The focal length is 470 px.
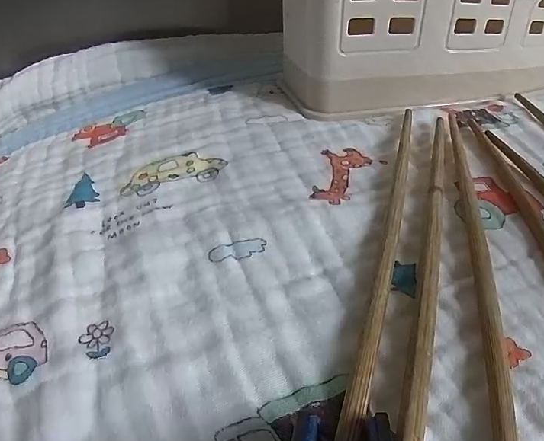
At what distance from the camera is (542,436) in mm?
109

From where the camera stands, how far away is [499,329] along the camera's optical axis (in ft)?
0.445

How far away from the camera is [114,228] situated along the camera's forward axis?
0.622 ft

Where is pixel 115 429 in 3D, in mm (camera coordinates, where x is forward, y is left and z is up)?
(122, 48, -58)

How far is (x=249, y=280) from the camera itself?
16.2 centimetres

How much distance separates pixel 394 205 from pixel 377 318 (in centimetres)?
5.9

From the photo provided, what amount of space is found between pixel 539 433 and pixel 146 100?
0.870 feet

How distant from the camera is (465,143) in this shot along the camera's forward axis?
0.228 metres

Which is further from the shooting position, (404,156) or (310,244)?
(404,156)

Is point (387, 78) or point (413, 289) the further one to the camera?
point (387, 78)

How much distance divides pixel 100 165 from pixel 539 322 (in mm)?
209

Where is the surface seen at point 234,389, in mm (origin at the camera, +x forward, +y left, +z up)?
(130, 12, -49)

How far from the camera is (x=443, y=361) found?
13.3 cm

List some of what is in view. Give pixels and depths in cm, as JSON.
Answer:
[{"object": "holder", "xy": [436, 77], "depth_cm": 24.6}]

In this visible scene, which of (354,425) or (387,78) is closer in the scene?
(354,425)

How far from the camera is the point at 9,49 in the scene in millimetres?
274

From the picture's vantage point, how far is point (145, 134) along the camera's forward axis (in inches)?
9.73

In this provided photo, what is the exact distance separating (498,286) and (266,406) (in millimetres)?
93
